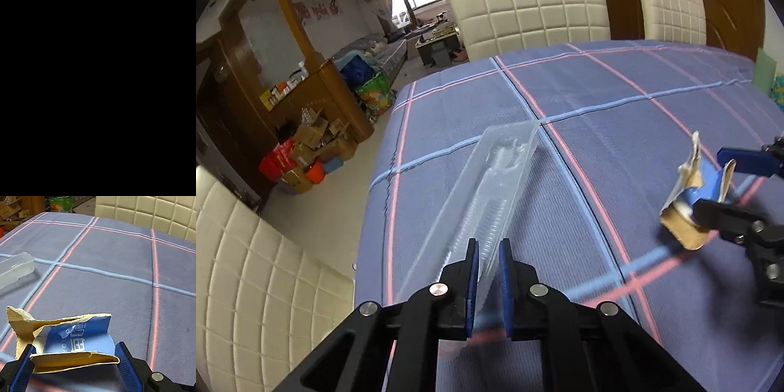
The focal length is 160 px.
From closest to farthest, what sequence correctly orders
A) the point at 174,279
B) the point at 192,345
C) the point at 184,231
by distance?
the point at 192,345 < the point at 174,279 < the point at 184,231

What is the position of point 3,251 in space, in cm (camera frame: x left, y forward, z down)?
(17.9, 27.1, -8.6)

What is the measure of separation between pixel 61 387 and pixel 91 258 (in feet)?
0.64

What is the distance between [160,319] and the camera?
0.19 meters

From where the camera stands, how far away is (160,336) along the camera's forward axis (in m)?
0.17

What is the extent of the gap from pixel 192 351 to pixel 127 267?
0.16 meters

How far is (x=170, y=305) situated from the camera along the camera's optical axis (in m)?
0.20

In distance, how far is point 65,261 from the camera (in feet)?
0.83

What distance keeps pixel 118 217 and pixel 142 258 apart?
0.30m

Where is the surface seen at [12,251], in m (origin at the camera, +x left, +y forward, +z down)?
(0.157, 0.269, -0.082)

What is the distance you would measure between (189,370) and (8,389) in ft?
0.55

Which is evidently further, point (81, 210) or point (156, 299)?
point (81, 210)

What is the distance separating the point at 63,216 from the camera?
40.9cm

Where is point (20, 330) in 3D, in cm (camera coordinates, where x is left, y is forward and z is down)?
(5.9, 11.3, 2.7)

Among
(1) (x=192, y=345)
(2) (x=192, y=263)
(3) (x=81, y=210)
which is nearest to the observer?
(1) (x=192, y=345)

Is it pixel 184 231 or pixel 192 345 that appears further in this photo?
pixel 184 231

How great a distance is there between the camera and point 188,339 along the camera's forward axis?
170mm

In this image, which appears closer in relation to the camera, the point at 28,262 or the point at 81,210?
the point at 28,262

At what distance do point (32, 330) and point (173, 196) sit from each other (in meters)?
0.55

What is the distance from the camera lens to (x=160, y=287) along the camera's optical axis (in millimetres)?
228

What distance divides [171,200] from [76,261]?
0.41 metres

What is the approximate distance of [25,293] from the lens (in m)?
0.20

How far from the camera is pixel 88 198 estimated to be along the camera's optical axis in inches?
132.24
